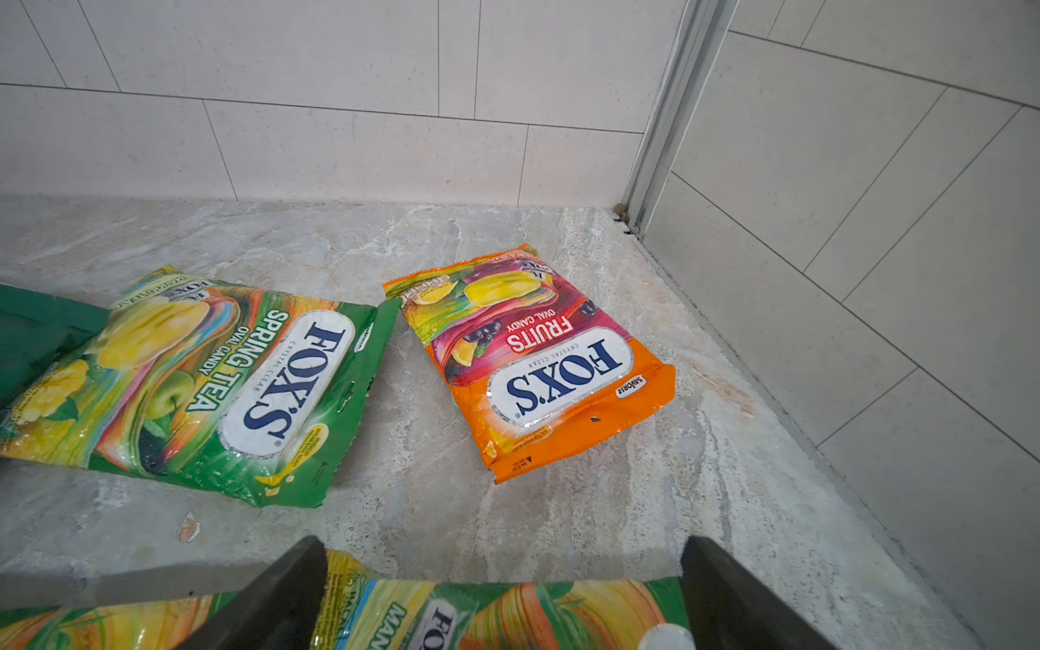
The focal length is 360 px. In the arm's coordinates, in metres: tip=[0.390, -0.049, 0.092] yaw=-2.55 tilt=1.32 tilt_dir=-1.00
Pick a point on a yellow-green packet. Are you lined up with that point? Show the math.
Yellow-green packet: at (507, 614)
Going straight down, the gripper lands at: (491, 613)
Error right in the image ≈ 0.005 m
Error up in the image ≈ 0.000 m
Image right, in the arm's axes = (cos(yaw), sin(yaw)) = (cos(-2.55), sin(-2.55)) = (-0.830, -0.558)
Image up, in the arm's axes = (-sin(yaw), cos(yaw)) = (0.558, -0.830)
Move = error right · image right + error up · image up = 0.005 · (-0.830, -0.558) + 0.000 · (0.558, -0.830) = (-0.004, -0.003) m
Target = tip + move = (0.390, -0.049) + (-0.004, -0.003) = (0.386, -0.052) m
Length of the move = √((-0.004)² + (-0.003)²) = 0.005 m
Lined up (within 0.02 m)? 0.005 < 0.02, so yes
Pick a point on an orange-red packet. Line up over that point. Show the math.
Orange-red packet: at (541, 360)
Going straight down, the gripper lands at: (491, 613)
Error right in the image ≈ 0.023 m
Error up in the image ≈ 0.116 m
Image right, in the arm's axes = (cos(yaw), sin(yaw)) = (cos(-2.55), sin(-2.55)) = (-0.830, -0.558)
Image up, in the arm's axes = (-sin(yaw), cos(yaw)) = (0.558, -0.830)
Move = error right · image right + error up · image up = 0.023 · (-0.830, -0.558) + 0.116 · (0.558, -0.830) = (0.046, -0.109) m
Target = tip + move = (0.390, -0.049) + (0.046, -0.109) = (0.436, -0.158) m
Length of the move = √(0.046² + (-0.109)²) = 0.118 m
Lined up before the move (within 0.02 m)? 0.118 ≥ 0.02, so no
